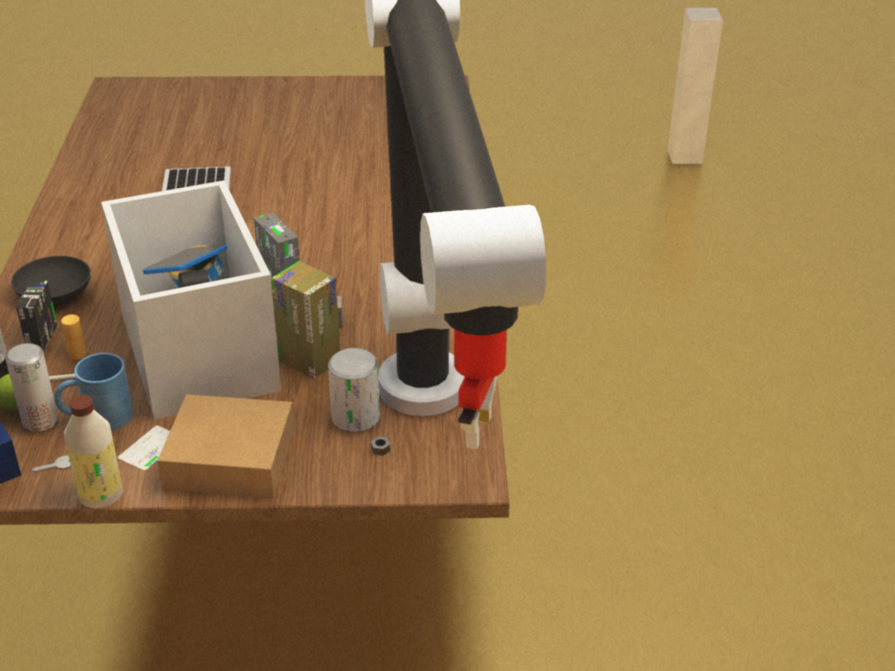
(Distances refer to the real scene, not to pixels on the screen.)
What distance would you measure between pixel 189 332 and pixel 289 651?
795 millimetres

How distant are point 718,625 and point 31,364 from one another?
138.0cm

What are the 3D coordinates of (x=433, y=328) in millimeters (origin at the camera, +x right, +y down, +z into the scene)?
(-21, -11, 1855)

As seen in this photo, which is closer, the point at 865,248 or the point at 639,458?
the point at 639,458

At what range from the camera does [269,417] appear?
1.83 meters

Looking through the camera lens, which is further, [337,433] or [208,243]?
[208,243]

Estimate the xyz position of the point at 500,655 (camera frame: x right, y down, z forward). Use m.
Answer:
(0.101, 0.604, 2.347)

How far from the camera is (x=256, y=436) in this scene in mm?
1792

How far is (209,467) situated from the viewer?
174.6 cm

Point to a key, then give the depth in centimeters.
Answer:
[58, 464], 181.9 centimeters

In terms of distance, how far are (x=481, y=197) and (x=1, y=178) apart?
2.87 m

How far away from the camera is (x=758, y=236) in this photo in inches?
140.28

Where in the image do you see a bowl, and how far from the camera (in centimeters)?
[58, 274], 220.9 centimeters

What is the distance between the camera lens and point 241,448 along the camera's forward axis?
177.1cm

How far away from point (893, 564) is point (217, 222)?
4.998ft

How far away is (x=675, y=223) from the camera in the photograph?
3620 millimetres

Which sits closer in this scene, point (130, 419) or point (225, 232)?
point (130, 419)

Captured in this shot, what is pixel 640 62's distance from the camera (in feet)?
14.84

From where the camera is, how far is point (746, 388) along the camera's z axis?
300.1 cm
